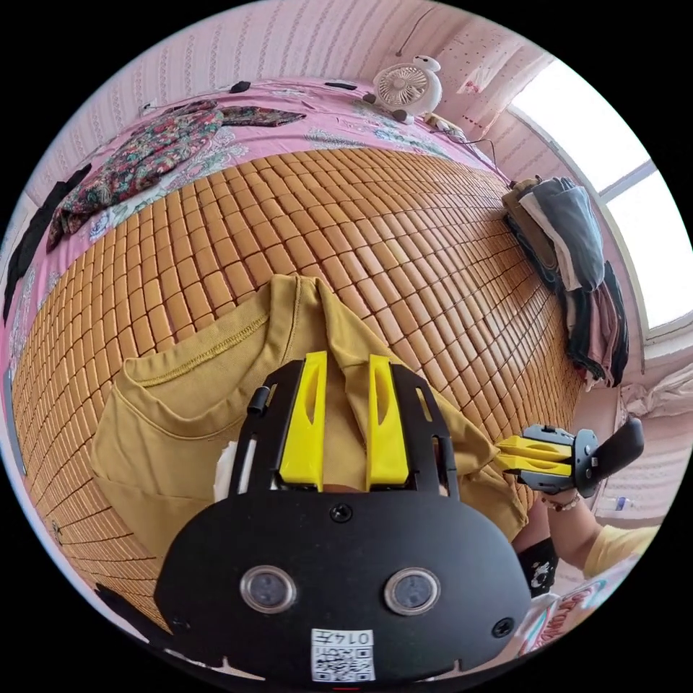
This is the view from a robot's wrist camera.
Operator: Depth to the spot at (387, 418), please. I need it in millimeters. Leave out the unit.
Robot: 81
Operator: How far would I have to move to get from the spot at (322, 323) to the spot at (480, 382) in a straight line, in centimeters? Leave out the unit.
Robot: 23.1
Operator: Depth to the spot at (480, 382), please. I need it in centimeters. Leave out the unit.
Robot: 25.3
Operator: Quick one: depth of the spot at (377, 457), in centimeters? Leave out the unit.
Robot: 6.6
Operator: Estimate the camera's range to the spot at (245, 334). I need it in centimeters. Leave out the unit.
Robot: 18.1
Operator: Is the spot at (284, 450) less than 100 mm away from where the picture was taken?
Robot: yes
